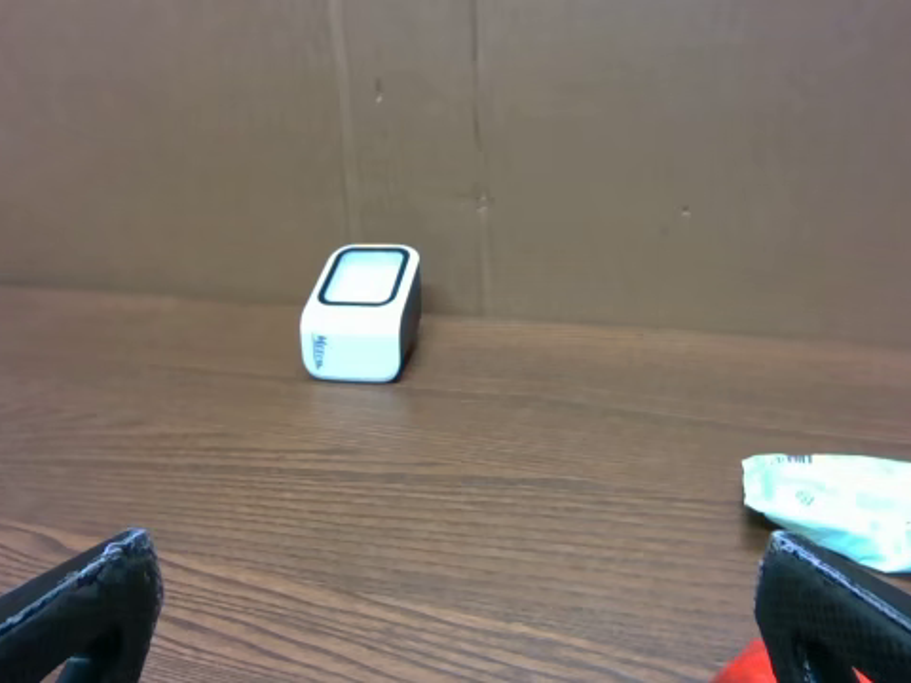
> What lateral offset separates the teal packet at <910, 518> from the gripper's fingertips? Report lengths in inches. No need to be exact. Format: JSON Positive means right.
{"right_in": 9}
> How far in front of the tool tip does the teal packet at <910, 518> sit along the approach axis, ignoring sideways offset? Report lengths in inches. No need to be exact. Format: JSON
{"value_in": 7}
